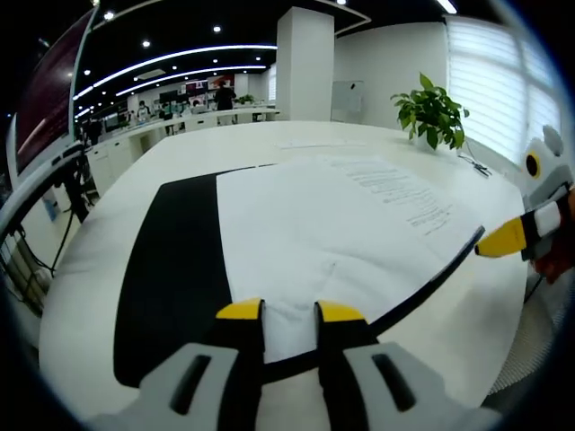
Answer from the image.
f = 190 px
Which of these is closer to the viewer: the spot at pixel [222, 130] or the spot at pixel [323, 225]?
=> the spot at pixel [323, 225]
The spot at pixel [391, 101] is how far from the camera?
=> around 218.9 centimetres
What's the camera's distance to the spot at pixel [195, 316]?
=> around 10.8 centimetres
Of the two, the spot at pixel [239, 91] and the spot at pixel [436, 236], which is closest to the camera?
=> the spot at pixel [436, 236]
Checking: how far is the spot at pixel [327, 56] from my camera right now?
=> around 210.1 centimetres
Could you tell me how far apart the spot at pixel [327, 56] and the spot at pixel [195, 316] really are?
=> around 328.2 centimetres
